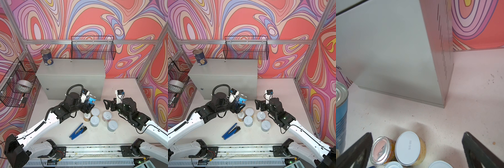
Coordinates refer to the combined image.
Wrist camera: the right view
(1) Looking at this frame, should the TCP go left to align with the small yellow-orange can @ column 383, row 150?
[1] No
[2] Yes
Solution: 2
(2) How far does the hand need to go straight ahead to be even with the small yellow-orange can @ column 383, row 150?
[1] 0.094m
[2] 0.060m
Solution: 1
